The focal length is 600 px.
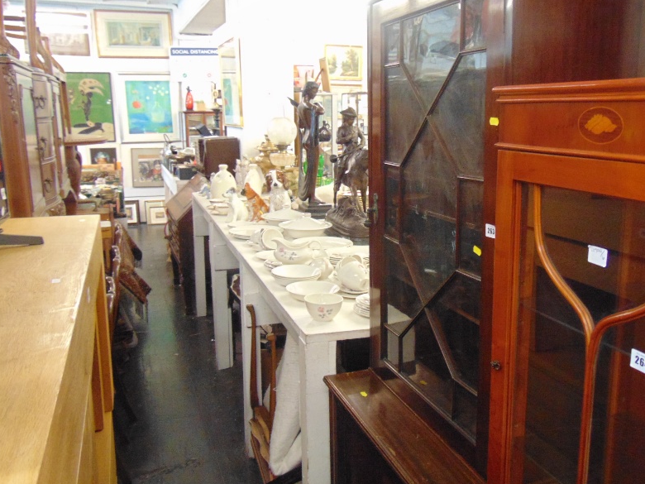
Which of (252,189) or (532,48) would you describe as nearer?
(532,48)

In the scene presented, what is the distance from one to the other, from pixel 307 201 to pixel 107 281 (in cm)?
128

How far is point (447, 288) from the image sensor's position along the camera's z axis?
4.43 ft

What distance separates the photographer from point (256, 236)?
3.03m

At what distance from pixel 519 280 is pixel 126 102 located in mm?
9787

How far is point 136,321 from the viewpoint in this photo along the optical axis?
202 inches

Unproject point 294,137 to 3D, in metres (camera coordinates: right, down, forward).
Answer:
(-0.21, -0.78, 4.54)

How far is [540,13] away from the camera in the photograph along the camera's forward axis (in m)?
1.03

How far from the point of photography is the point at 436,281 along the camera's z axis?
1.41m

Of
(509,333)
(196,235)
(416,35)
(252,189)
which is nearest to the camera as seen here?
(509,333)

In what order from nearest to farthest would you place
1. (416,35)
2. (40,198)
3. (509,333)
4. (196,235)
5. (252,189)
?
(509,333) → (416,35) → (40,198) → (252,189) → (196,235)

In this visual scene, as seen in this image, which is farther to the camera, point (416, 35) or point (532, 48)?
point (416, 35)

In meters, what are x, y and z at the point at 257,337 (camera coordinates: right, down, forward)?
(-0.31, 0.46, 2.91)

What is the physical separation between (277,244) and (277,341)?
0.73 m

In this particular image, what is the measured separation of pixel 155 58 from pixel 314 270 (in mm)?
8422

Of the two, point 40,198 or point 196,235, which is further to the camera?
point 196,235

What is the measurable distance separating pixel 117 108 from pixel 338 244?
8.03 meters

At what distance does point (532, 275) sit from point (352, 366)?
1.49 meters

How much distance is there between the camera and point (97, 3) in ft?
31.1

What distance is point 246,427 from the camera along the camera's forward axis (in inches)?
122

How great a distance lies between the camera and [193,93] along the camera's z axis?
30.0 ft

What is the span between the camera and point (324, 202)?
379 cm

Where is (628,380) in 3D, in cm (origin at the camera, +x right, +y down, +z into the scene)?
(43, 19, 82)
